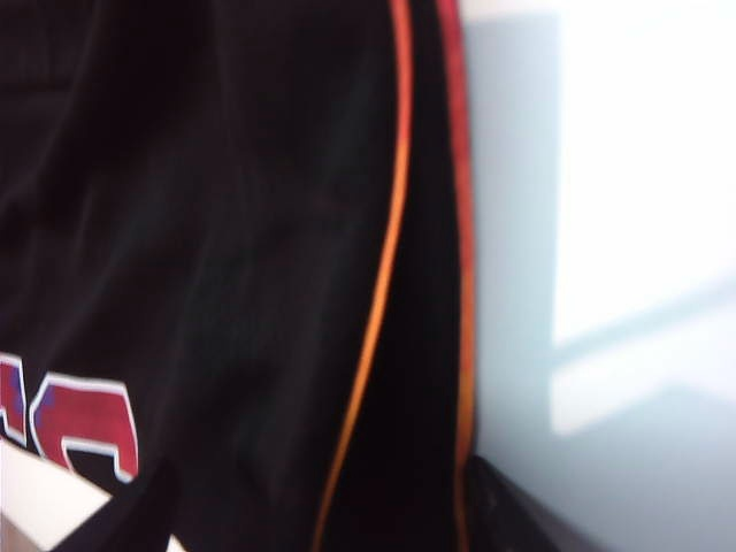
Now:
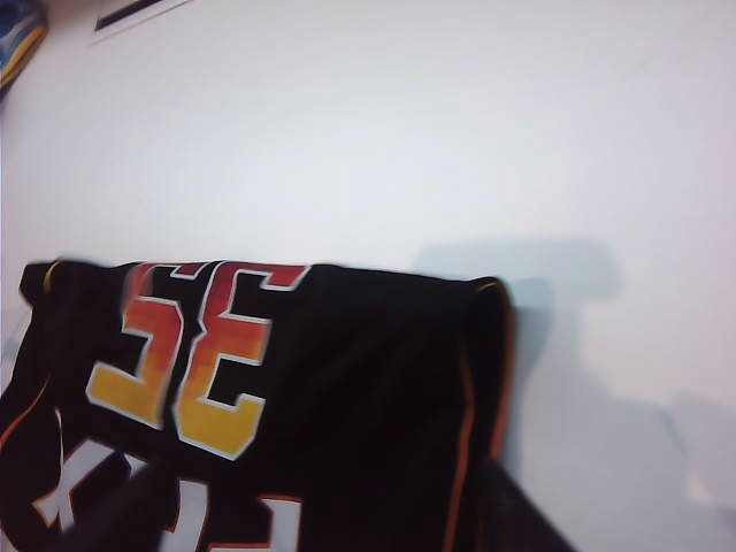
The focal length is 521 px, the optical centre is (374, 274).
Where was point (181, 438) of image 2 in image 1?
out of view
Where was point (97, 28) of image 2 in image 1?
out of view
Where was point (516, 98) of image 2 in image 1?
out of view
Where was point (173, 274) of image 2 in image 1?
out of view
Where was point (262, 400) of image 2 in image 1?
out of view
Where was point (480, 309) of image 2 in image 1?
out of view
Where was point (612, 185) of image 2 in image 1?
out of view
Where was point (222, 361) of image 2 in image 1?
out of view
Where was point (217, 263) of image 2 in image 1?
out of view
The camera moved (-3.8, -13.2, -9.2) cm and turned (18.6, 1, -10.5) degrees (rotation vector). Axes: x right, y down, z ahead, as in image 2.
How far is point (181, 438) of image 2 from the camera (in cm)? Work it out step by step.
Match in image 1: out of view, so can't triangulate
Depth by eye ≈ 29.7 cm
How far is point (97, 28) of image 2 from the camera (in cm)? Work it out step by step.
Match in image 1: out of view, so can't triangulate
Depth by eye ≈ 54.6 cm
